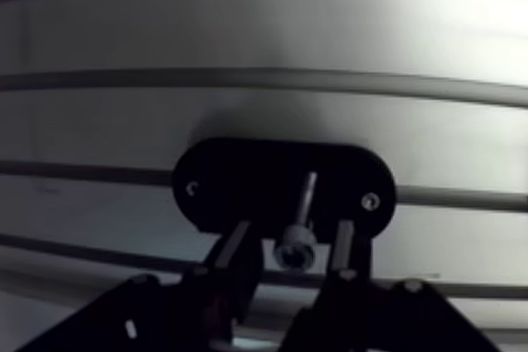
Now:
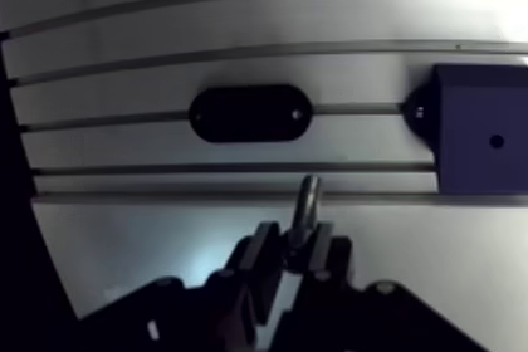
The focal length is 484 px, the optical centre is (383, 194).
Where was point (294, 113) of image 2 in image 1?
[367, 200]
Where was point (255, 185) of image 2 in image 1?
[277, 304]
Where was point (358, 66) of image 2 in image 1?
[485, 127]
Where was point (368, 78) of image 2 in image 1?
[498, 150]
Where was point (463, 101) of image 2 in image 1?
out of view
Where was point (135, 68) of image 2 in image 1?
[88, 88]
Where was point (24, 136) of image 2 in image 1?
out of view
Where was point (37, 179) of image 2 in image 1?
out of view
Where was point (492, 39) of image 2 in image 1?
out of view
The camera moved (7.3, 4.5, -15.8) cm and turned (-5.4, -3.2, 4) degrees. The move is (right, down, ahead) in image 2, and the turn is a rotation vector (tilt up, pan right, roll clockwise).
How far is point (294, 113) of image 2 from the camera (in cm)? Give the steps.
Match in image 1: (367, 200)
Lens distortion: small
Corrected for the turn = (367, 200) rotated by (5.4, 3.2, -4) degrees = (393, 154)
Parallax in x = 393 - 294 = 99 px
Pixels from centre = 393 - 383 = 10 px
Depth = (focal length * move right - pixels from centre * move ahead) / parallax = (484 * 7.3 - 10 * (-15.8)) / 99 = (3533.2 - (-158)) / 99 = 3691.2 / 99 = 37.3 cm
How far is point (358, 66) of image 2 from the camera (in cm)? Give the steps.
Match in image 1: (485, 127)
Lens distortion: small
Corrected for the turn = (485, 127) rotated by (5.4, 3.2, -4) degrees = (509, 70)
Parallax in x = 509 - 358 = 151 px
Pixels from centre = 509 - 383 = 126 px
Depth = (focal length * move right - pixels from centre * move ahead) / parallax = (484 * 7.3 - 126 * (-15.8)) / 151 = (3533.2 - (-1990.8)) / 151 = 5524 / 151 = 36.6 cm
